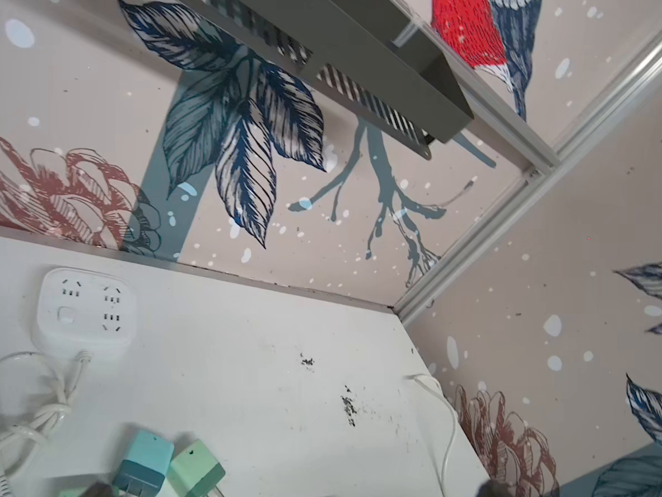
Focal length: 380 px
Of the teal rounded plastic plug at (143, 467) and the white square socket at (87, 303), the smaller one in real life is the teal rounded plastic plug.
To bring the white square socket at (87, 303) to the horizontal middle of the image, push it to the right.
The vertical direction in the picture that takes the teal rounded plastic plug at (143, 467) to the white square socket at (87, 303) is up.
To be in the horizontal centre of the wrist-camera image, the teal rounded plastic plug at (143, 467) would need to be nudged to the right.
